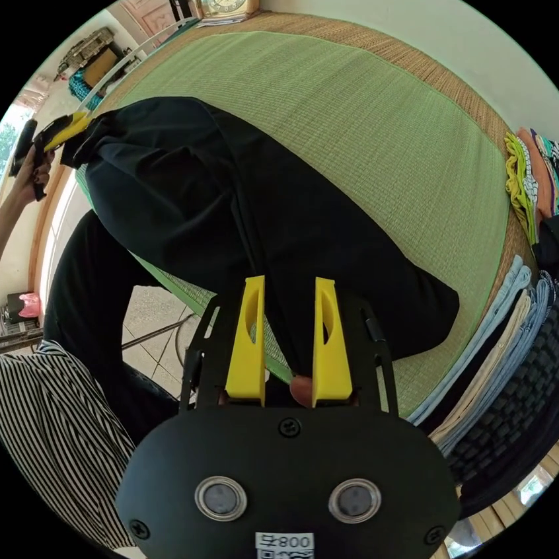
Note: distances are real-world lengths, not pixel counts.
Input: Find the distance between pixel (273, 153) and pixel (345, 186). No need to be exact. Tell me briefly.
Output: Roughly 94 mm.
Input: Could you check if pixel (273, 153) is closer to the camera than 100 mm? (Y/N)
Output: N
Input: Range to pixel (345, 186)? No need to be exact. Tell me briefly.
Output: About 196 mm from the camera.
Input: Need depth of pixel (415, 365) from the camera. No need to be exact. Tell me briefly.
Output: Depth: 181 mm.
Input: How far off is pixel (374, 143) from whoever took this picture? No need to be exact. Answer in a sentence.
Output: It's about 188 mm away.
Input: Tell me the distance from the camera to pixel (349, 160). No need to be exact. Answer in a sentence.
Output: It's roughly 194 mm from the lens.
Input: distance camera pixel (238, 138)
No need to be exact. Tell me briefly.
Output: Close to 197 mm.
